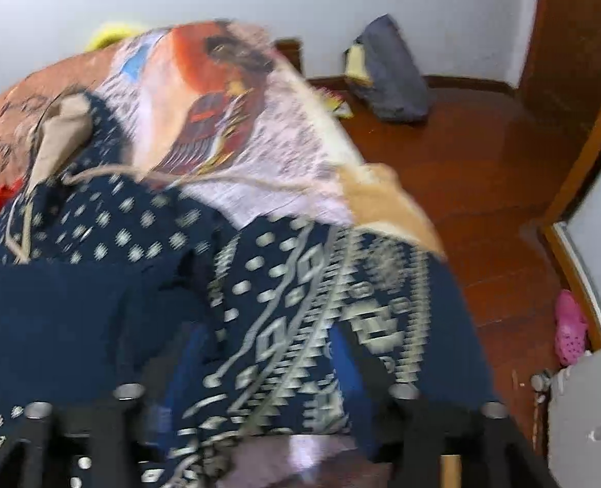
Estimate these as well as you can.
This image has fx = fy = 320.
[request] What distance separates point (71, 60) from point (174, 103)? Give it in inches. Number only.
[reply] 15.2
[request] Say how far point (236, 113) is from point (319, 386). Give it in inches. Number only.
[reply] 14.6
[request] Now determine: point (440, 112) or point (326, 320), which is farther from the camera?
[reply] point (440, 112)
